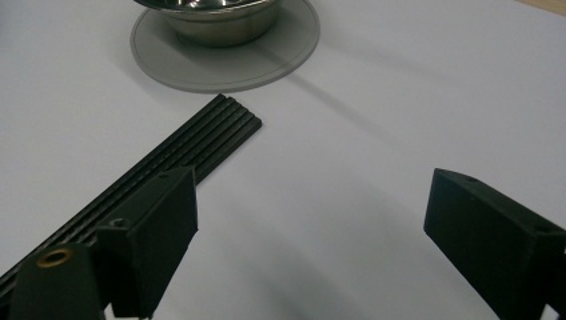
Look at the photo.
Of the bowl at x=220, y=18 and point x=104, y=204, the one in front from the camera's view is point x=104, y=204.
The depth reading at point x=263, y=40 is 9.2 in.
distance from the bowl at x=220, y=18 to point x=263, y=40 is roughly 2.1 in
